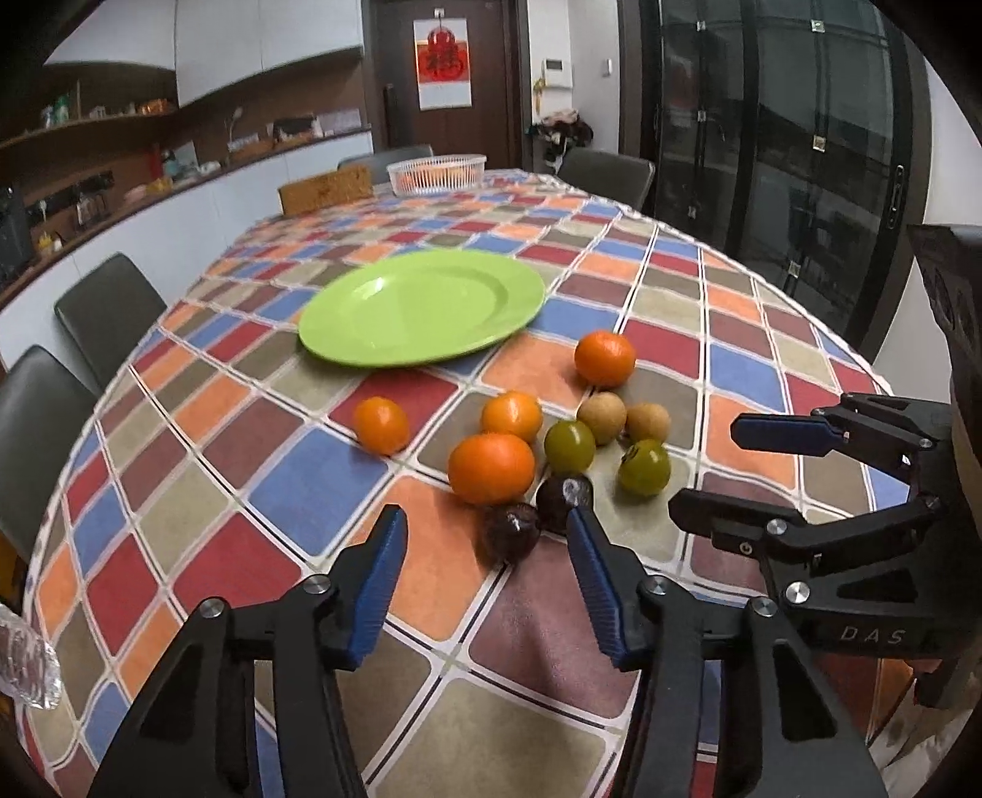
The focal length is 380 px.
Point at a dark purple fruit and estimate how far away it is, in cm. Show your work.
Pixel: (557, 494)
Opposite edges: (536, 504), (592, 504)
Size in the image = 592 - 536 = 56 px
True size ≈ 2.5 cm
Distance = focal length · true size / size in the image = 380 · 2.5 / 56 = 17.0 cm
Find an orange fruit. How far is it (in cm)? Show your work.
Pixel: (492, 466)
Opposite edges: (447, 470), (535, 466)
Size in the image = √((535 - 447)² + (470 - 466)²) = 88 px
True size ≈ 3.9 cm
Distance = focal length · true size / size in the image = 380 · 3.9 / 88 = 16.8 cm
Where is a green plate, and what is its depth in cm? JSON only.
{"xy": [431, 306], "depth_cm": 32.8}
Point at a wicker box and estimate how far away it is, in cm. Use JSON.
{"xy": [342, 186], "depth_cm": 80.5}
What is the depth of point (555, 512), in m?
0.160
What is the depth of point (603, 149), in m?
1.661
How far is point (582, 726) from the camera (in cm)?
10.5
